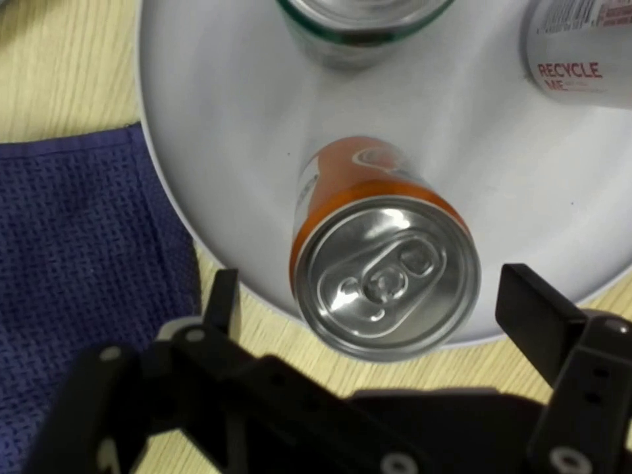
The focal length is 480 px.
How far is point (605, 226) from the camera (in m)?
0.234
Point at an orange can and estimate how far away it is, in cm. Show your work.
Location: (384, 259)
Edge pixels: (304, 319), (437, 194)
Size in the image = √((437 − 304)² + (319 − 194)²) = 183 px
Actual size ≈ 5.4 cm
Distance = focal length × actual size ÷ size in the image = 480 × 5.4 ÷ 183 = 14.2 cm
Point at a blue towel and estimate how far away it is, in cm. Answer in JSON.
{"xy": [24, 257], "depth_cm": 21.1}
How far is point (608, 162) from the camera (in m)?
0.228
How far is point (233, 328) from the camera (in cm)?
12.7
